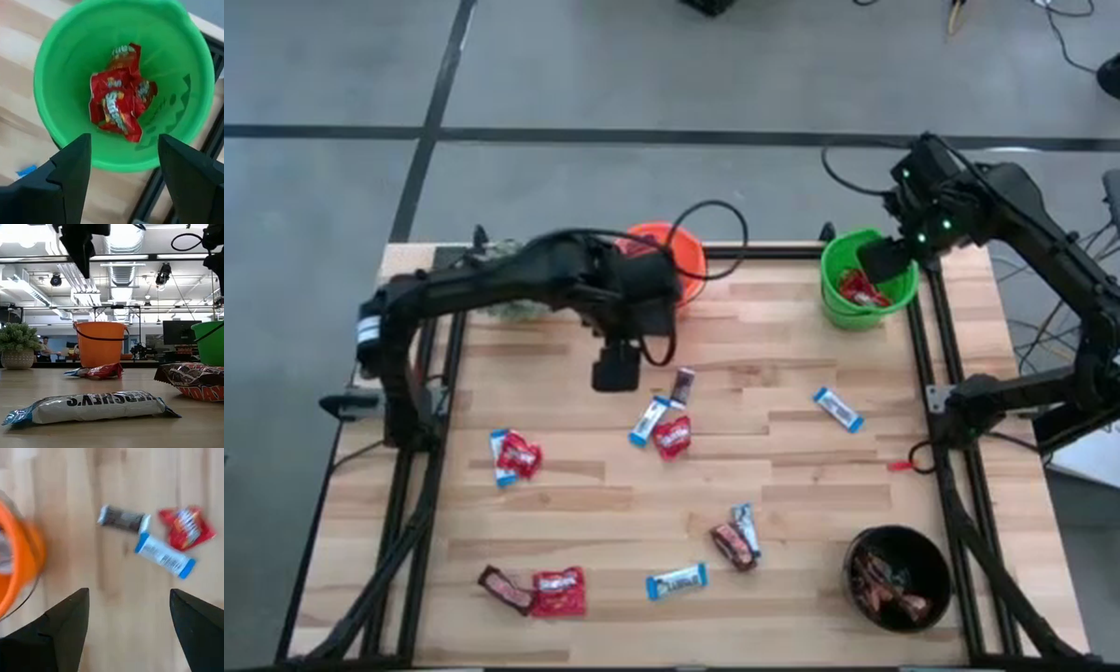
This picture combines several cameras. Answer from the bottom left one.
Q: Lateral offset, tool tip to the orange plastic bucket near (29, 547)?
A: 10.6 centimetres left.
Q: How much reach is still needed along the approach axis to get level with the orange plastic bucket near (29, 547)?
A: 12.8 centimetres.
